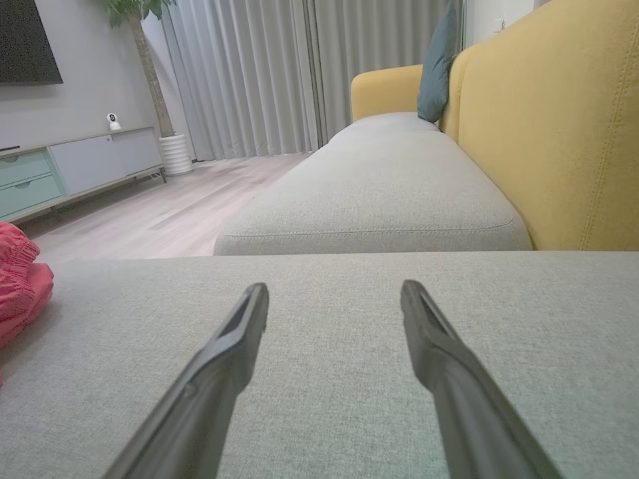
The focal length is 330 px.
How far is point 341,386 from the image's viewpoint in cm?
18.2

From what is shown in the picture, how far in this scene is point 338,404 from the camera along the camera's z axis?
0.560 ft

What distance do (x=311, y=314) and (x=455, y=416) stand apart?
0.630 feet

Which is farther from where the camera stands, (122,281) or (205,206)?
(205,206)

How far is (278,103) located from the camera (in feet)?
11.926

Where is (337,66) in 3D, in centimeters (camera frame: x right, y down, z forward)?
(17.8, -172.0, 339.3)

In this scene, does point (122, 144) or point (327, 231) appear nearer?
point (327, 231)

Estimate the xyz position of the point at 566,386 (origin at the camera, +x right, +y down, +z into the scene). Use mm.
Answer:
(131, 78, 161)

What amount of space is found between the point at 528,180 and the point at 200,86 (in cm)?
394.6

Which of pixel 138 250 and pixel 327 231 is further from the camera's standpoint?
pixel 138 250

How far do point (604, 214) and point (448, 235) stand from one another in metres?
0.194

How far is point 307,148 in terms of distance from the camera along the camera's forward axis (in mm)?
3725

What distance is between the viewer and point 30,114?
2324 mm

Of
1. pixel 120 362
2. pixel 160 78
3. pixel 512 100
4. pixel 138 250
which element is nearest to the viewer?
pixel 120 362

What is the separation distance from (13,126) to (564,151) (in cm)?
301.3

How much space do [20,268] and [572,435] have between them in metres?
0.418

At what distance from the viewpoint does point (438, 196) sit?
1.868 ft

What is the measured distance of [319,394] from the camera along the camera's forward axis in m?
0.178

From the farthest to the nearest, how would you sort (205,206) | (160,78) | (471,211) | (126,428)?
(160,78)
(205,206)
(471,211)
(126,428)

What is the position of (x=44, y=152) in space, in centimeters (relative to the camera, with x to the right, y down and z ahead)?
(-167.1, -52.7, 204.1)

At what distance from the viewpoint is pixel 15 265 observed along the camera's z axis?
0.288 m

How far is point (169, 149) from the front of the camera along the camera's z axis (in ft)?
10.595

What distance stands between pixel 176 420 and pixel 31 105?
3.150 meters
